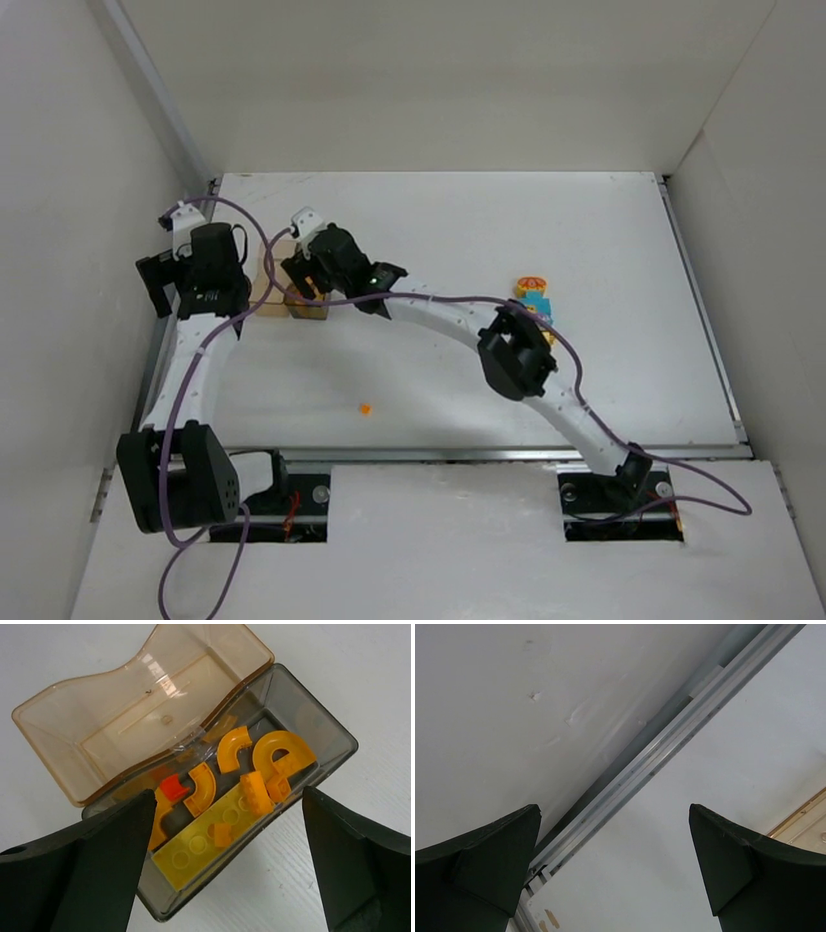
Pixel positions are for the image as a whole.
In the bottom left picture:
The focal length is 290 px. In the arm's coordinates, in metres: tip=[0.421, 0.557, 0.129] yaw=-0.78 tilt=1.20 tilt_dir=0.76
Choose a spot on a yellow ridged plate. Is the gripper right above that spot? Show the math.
Yellow ridged plate: pixel (194, 853)
Spot straight below the gripper: (225, 814)
Error right in the picture ~ -0.023 m
Error up in the picture ~ -0.028 m
Picture right, in the arm's axes = (cos(yaw), sin(yaw)) = (cos(-0.78), sin(-0.78)) = (0.711, -0.703)
Picture up, in the arm's axes = (-sin(yaw), cos(yaw)) = (0.703, 0.711)
Move = error right * picture right + error up * picture up = -0.023 * (0.711, -0.703) + (-0.028) * (0.703, 0.711) = (-0.036, -0.004) m
New position = tip + move = (0.421, 0.557) + (-0.036, -0.004) = (0.385, 0.553) m
Distance to move = sqrt((-0.036)**2 + (-0.004)**2) = 0.036 m
Lined up (within 0.02 m)? 0.036 >= 0.02, so no
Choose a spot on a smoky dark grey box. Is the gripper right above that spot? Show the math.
Smoky dark grey box: pixel (314, 735)
Spot straight below the gripper: (225, 814)
Error right in the picture ~ 0.066 m
Error up in the picture ~ 0.054 m
Picture right, in the arm's axes = (cos(yaw), sin(yaw)) = (cos(-0.78), sin(-0.78)) = (0.711, -0.703)
Picture up, in the arm's axes = (-sin(yaw), cos(yaw)) = (0.703, 0.711)
Move = error right * picture right + error up * picture up = 0.066 * (0.711, -0.703) + 0.054 * (0.703, 0.711) = (0.085, -0.008) m
New position = tip + move = (0.421, 0.557) + (0.085, -0.008) = (0.506, 0.549) m
Distance to move = sqrt(0.085**2 + (-0.008)**2) = 0.085 m
Lined up (within 0.02 m)? 0.085 >= 0.02, so no
